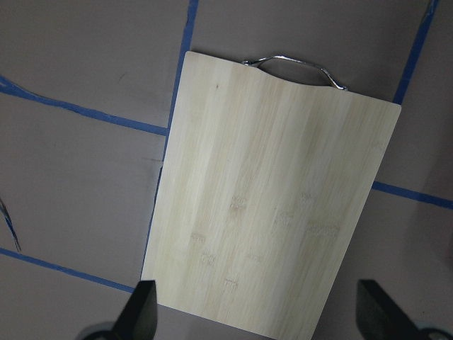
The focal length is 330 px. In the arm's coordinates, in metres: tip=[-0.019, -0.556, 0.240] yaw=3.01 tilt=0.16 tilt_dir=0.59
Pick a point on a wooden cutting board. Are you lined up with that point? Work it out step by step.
Wooden cutting board: pixel (272, 159)
Going straight down, the gripper lands at: (264, 176)
Gap right in the image ≈ 0.009 m
Gap up in the image ≈ 0.020 m
Image right, in the arm's axes = (cos(yaw), sin(yaw)) = (cos(3.01), sin(3.01)) = (-0.991, 0.131)
Image up, in the arm's axes = (-sin(yaw), cos(yaw)) = (-0.131, -0.991)
Move = gap right × image right + gap up × image up = 0.009 × (-0.991, 0.131) + 0.020 × (-0.131, -0.991) = (-0.012, -0.019) m
Target = tip + move = (-0.019, -0.556) + (-0.012, -0.019) = (-0.031, -0.575) m
Distance to move = √((-0.012)² + (-0.019)²) = 0.022 m
Lined up (within 0.02 m)? 0.022 ≥ 0.02, so no
